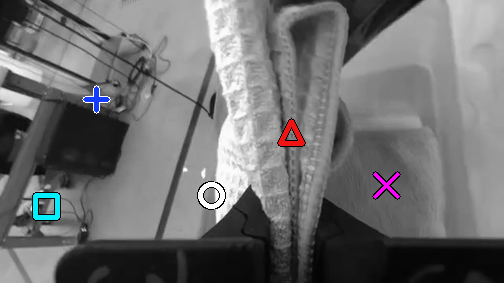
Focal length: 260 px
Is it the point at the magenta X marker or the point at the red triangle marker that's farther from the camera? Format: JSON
{"result": "point at the magenta X marker"}
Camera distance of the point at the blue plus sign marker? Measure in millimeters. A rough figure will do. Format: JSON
{"result_mm": 2470}
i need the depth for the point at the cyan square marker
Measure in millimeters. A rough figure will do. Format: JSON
{"result_mm": 2090}
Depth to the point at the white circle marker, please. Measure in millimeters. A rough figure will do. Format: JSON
{"result_mm": 225}
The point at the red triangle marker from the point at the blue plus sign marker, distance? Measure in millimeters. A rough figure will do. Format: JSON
{"result_mm": 2887}
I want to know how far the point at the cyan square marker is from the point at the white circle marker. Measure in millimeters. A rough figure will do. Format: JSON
{"result_mm": 2560}
